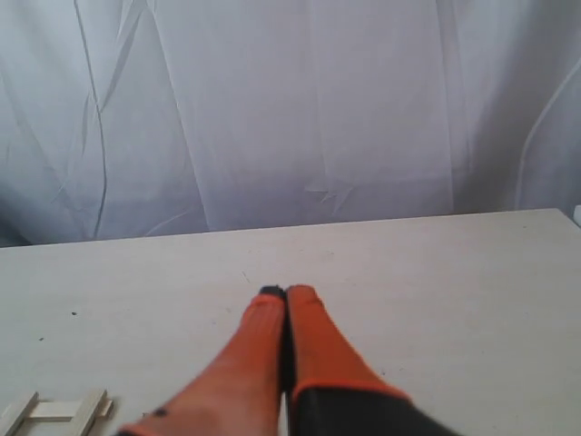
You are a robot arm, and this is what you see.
Q: Which is nearer in depth, point (453,126) or point (487,304)?
A: point (487,304)
Q: Please verify whether the lens is less than 1000 millimeters from point (80,58).
A: yes
Q: Give the depth of point (319,312) relative to the camera. I need it in millimetres. No need to be exact.
A: 99 millimeters
Q: How much deeper does point (577,72) sit in the image than point (133,333)? I need it in millimetres. No need to be exact.
A: 156 millimeters
Q: Is point (198,179) less than 2000 millimeters away from where the picture was taken?
A: yes
